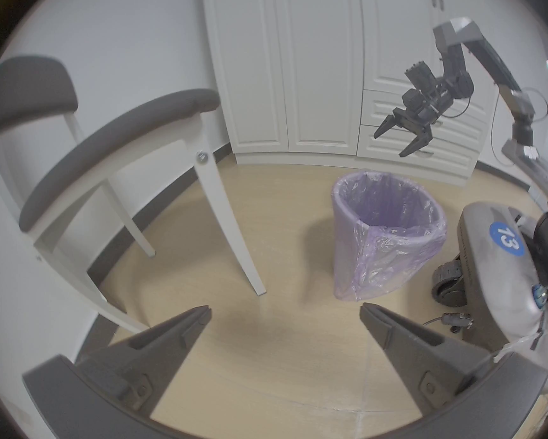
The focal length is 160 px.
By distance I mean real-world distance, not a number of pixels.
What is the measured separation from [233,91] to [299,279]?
1022 mm

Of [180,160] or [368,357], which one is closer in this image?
[368,357]

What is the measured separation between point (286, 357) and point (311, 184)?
72.3cm

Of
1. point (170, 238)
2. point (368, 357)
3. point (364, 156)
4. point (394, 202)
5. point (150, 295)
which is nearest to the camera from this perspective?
point (368, 357)

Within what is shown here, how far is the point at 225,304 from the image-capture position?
0.407 meters

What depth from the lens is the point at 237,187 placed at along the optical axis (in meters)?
0.885

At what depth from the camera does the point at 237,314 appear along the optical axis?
15.04 inches

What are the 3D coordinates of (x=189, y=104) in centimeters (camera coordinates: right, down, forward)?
(-8.3, -11.1, 13.0)

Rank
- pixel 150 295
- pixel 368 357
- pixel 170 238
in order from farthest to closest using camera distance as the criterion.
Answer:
pixel 170 238 > pixel 150 295 > pixel 368 357

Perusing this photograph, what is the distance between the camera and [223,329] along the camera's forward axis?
0.356m

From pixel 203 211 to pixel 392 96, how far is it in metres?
1.072

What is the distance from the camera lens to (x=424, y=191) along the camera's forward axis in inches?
10.95

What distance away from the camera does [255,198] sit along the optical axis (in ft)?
2.532

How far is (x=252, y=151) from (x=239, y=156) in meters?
0.124

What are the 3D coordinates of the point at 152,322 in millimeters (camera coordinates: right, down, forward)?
(-369, 303, 371)

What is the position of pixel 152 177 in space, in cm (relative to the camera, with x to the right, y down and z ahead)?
(-64.4, -22.7, 74.0)

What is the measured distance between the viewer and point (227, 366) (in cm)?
28.6

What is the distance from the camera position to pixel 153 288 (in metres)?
0.463

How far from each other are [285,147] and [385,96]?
612 mm

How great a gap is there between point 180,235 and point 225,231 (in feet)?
1.690

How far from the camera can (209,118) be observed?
105.8cm

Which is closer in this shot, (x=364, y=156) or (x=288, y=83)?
(x=288, y=83)
